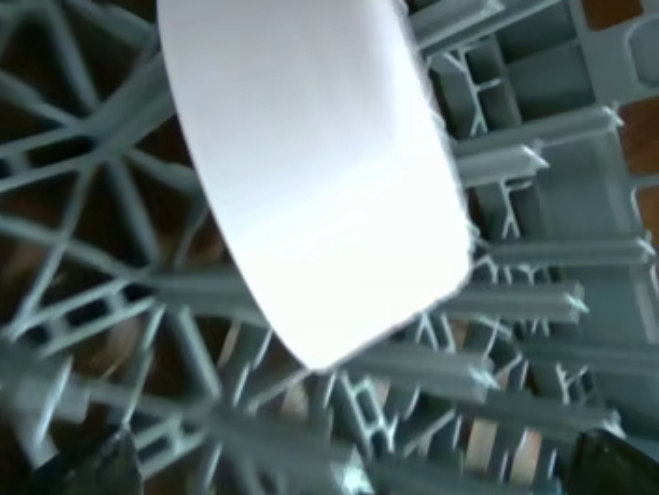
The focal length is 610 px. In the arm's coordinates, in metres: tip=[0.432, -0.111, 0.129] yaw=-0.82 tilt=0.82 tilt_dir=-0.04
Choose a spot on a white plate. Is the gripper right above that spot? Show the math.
White plate: pixel (316, 144)
Going straight down, the gripper lands at: (123, 380)
Gap right in the image ~ 0.008 m
Gap up in the image ~ 0.057 m
Image right, in the arm's axes = (cos(yaw), sin(yaw)) = (cos(-0.82), sin(-0.82)) = (0.682, -0.731)
Image up, in the arm's axes = (-sin(yaw), cos(yaw)) = (0.731, 0.682)
Move = gap right * image right + gap up * image up = 0.008 * (0.682, -0.731) + 0.057 * (0.731, 0.682) = (0.047, 0.033) m
New position = tip + move = (0.432, -0.111) + (0.047, 0.033) = (0.479, -0.078) m
Length of the move = sqrt(0.047**2 + 0.033**2) = 0.057 m
Lined up (within 0.02 m)? 0.057 >= 0.02, so no
